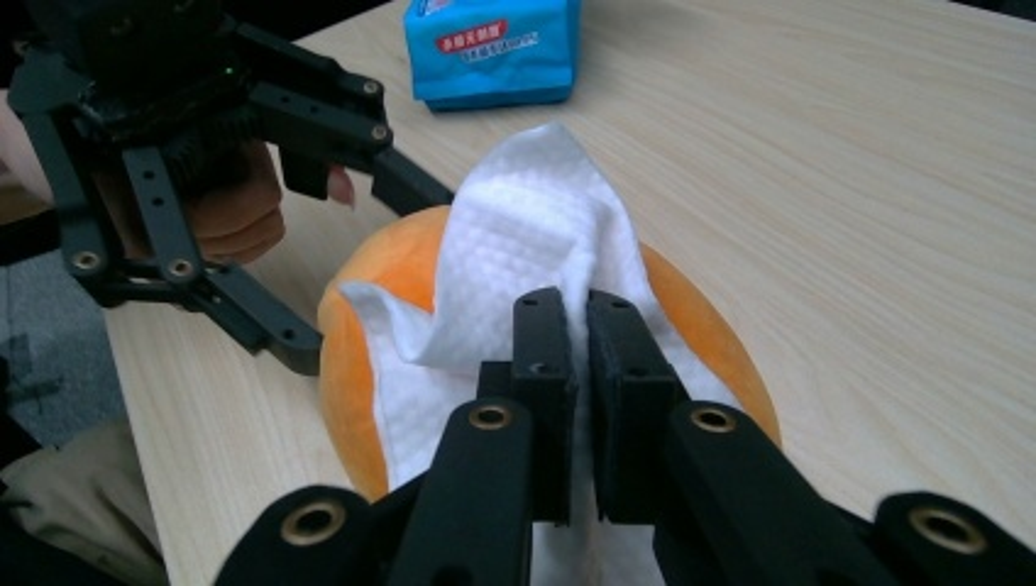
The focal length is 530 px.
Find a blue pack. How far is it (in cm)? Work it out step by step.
Position in the image: (494, 47)
Opposite edges: (411, 54), (577, 54)
Span in the image = 577 - 411 = 166 px
Physical span ~ 10.9 cm
Distance from the camera = focal length * physical span / span in the image = 530 * 10.9 / 166 = 34.8 cm
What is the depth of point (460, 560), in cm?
4.7
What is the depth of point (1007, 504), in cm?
18.3
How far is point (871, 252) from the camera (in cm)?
25.8
